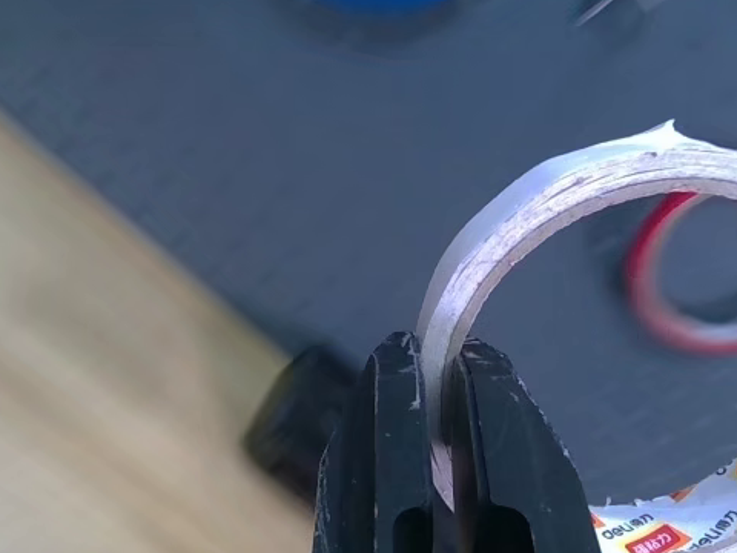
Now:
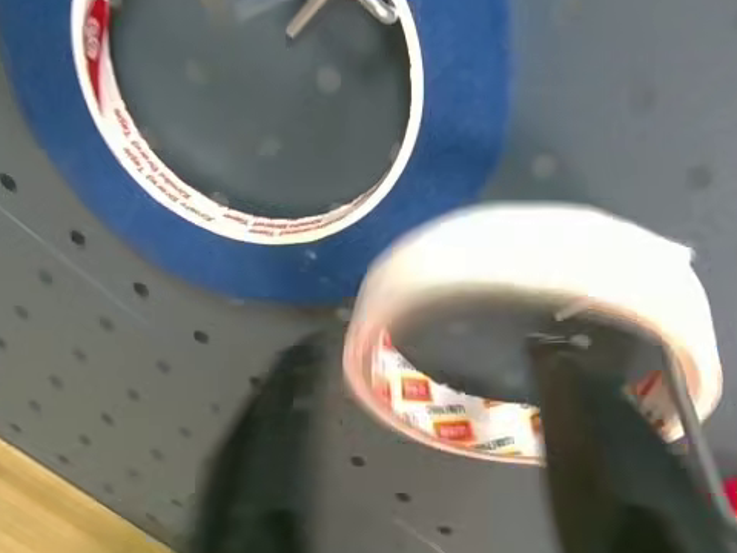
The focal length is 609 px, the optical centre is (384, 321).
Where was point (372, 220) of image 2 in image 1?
out of view
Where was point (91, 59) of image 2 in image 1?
out of view
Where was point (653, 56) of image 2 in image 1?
out of view
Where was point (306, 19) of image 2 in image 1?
out of view
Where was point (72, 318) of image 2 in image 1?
[210, 68]
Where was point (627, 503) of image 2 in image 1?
on the gripper
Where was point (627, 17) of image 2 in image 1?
out of view
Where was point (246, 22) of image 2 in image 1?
out of view
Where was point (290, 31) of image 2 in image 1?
out of view
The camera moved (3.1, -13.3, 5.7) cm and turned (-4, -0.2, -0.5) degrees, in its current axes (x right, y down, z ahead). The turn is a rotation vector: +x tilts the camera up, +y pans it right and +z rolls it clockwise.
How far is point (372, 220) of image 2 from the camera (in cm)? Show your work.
In image 1: out of view, so can't triangulate
Estimated depth ≈ 15.3 cm
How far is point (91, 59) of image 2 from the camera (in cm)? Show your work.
In image 1: out of view, so can't triangulate
Estimated depth ≈ 14.1 cm
